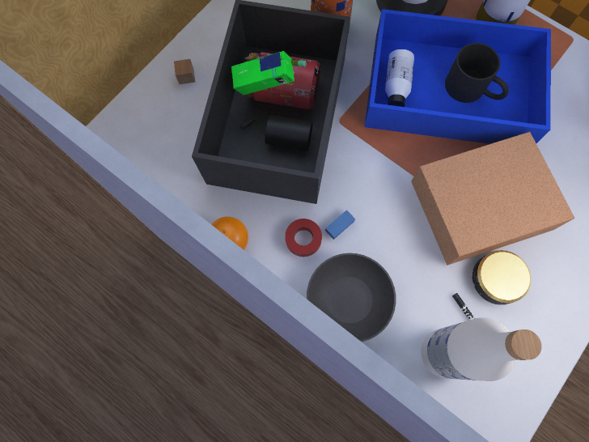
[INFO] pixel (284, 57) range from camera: 78.3 centimeters
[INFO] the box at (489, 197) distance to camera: 78.6 centimeters
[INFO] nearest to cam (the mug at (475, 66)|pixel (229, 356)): The mug at (475, 66)
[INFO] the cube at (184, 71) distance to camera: 90.8 centimeters
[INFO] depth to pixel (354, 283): 81.6 centimeters
